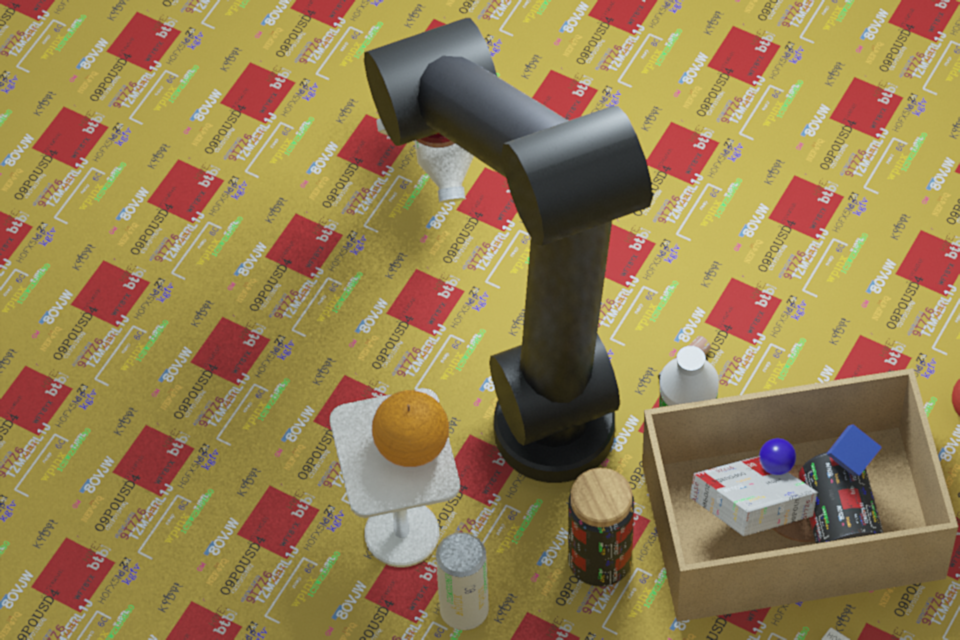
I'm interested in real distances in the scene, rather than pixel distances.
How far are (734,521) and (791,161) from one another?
0.555 metres

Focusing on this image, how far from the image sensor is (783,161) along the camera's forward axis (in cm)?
364.5

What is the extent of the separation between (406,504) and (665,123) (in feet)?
2.341

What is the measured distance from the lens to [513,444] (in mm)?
3407

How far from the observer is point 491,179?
3641 millimetres

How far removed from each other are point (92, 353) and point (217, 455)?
204 mm

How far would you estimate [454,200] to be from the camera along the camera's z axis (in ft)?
11.415

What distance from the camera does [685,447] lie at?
3401 mm

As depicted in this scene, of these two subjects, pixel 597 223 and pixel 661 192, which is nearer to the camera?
pixel 597 223

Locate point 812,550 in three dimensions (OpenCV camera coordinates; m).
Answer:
(0.352, 0.244, 3.233)

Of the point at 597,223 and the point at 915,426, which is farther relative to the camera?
the point at 915,426

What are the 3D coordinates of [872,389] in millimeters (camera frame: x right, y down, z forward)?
(432, 76, 3360)

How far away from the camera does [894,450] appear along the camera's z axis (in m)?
3.428

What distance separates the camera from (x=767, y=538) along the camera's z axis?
132.79 inches

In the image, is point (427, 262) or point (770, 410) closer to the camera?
point (770, 410)

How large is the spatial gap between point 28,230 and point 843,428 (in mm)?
988

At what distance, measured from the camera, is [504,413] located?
3.394 metres
